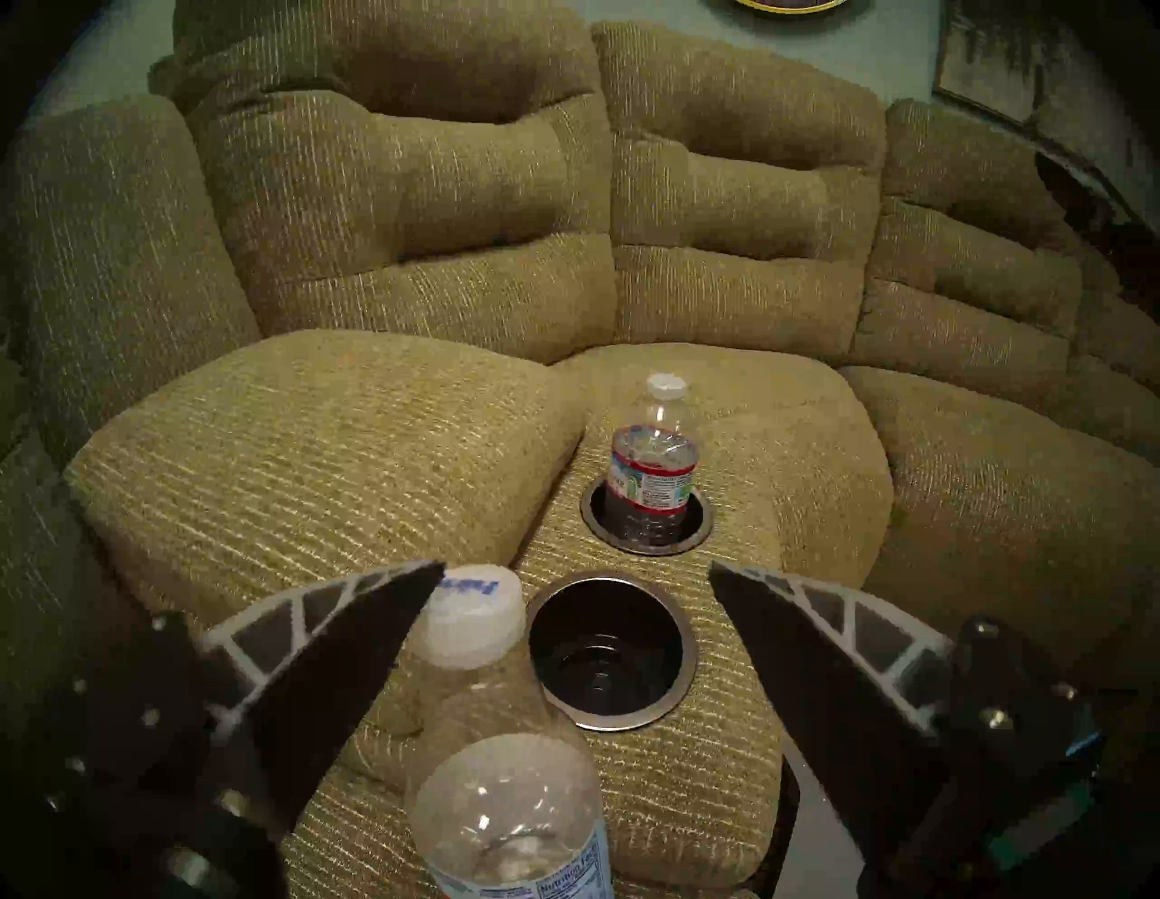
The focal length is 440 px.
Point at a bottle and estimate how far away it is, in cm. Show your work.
Pixel: (654, 447)
Edges: (611, 452), (696, 465)
Span in pixels = √((696 - 611)² + (465 - 452)²) = 86 px
Physical span ≈ 6.2 cm
Distance = focal length × physical span / span in pixels = 440 × 6.2 / 86 = 31.7 cm
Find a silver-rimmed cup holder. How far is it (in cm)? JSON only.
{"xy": [610, 638], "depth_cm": 30.1}
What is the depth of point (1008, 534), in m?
0.56
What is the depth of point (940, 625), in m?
0.67
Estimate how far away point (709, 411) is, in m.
0.63
